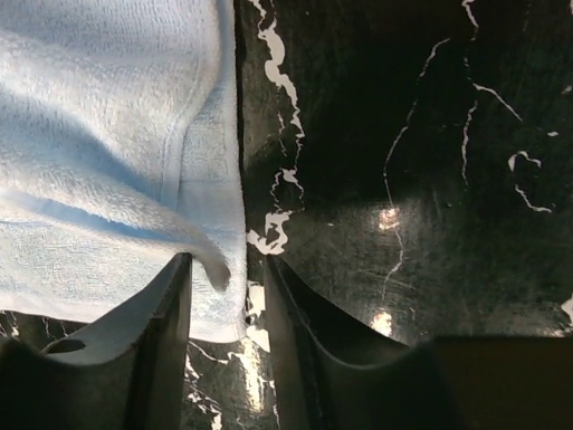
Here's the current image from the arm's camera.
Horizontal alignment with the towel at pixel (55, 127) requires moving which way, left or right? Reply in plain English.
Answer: Should be left.
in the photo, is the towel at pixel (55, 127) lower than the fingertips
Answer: No.
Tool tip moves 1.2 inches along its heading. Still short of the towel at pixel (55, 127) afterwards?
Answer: yes
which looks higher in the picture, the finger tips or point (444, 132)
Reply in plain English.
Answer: Point (444, 132) is higher in the picture.
